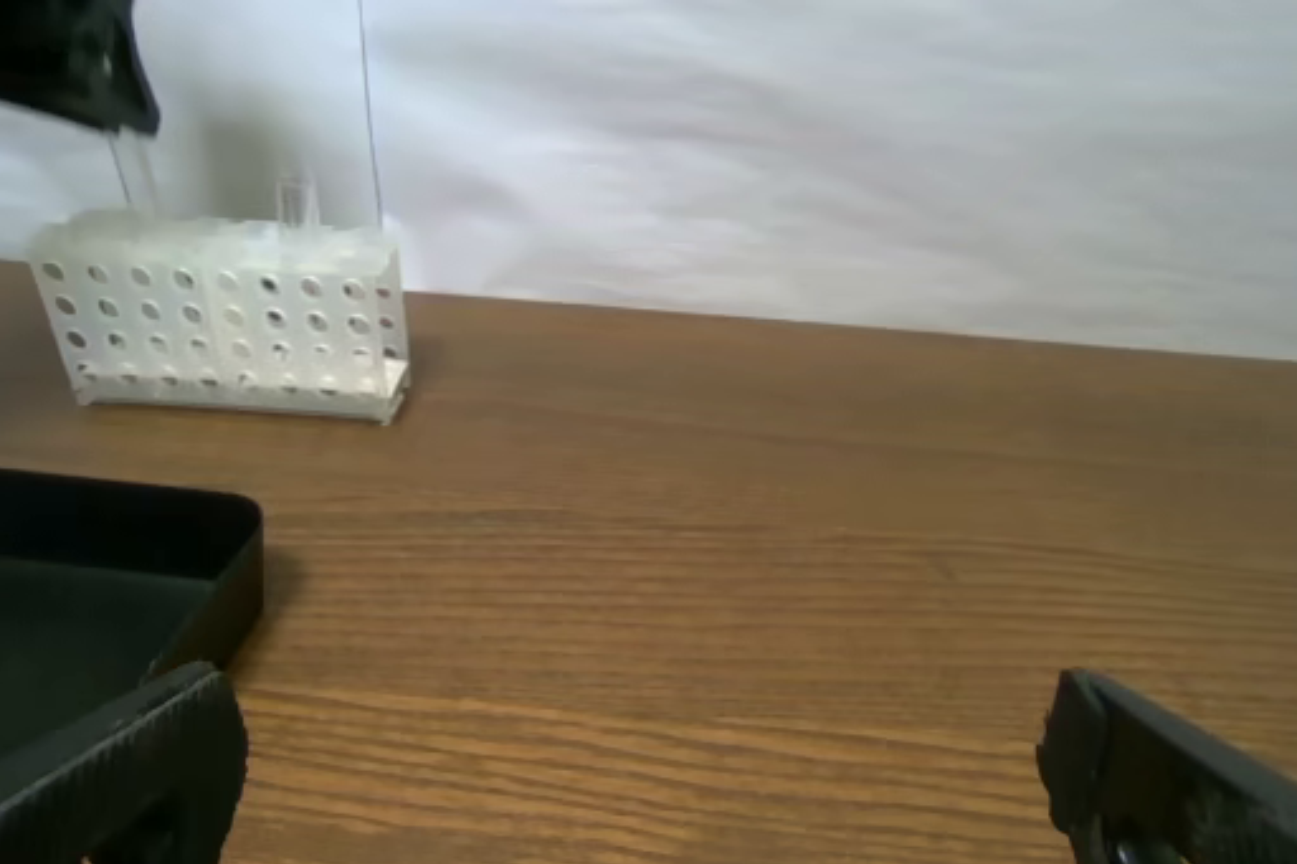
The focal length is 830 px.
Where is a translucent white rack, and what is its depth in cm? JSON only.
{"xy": [219, 315], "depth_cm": 44.0}
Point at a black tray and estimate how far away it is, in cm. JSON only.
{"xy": [31, 586], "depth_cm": 34.0}
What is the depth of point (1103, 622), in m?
0.370
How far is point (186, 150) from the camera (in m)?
0.587
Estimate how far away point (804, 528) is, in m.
0.415
